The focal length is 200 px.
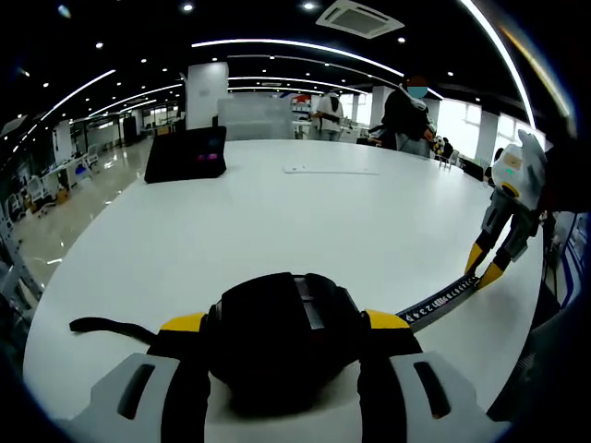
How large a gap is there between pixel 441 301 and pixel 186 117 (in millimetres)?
5339

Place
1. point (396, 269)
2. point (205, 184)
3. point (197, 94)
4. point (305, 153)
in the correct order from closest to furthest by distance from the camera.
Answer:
point (396, 269)
point (205, 184)
point (305, 153)
point (197, 94)

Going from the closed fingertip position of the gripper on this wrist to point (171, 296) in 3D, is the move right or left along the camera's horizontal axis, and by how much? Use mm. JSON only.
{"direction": "left", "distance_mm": 126}

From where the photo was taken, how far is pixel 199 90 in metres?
3.562

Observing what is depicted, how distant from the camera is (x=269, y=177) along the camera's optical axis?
466mm

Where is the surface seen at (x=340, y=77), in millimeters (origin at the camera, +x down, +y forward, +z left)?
(-4826, 4886, -1607)

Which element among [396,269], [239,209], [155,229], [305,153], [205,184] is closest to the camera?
[396,269]

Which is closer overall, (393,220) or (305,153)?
(393,220)

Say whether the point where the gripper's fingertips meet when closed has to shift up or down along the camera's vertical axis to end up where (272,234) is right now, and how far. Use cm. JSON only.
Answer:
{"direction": "up", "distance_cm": 4.5}

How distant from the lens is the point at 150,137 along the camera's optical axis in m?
4.207

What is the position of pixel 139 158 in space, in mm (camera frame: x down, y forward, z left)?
(-1580, 3406, 3581)

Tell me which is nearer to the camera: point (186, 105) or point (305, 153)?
point (305, 153)

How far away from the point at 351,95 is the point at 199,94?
4.713 m

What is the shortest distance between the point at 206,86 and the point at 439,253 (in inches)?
208.93

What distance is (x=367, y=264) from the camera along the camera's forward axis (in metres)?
0.224

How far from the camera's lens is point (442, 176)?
2.469 feet

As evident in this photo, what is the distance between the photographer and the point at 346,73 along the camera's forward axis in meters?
4.566

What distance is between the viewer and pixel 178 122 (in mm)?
4089

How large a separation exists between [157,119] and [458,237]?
647.5 cm

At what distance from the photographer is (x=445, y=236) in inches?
11.20

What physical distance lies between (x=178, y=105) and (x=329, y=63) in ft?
13.796

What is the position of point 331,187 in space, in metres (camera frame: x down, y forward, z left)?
(-0.084, 0.430, -0.093)

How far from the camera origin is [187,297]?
16.7cm

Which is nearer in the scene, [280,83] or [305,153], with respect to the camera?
[305,153]

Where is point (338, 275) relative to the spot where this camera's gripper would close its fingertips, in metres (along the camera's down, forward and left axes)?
(-0.002, 0.093, -0.049)

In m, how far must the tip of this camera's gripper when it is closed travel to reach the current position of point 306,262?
0.111

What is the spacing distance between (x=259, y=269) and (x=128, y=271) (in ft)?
0.568
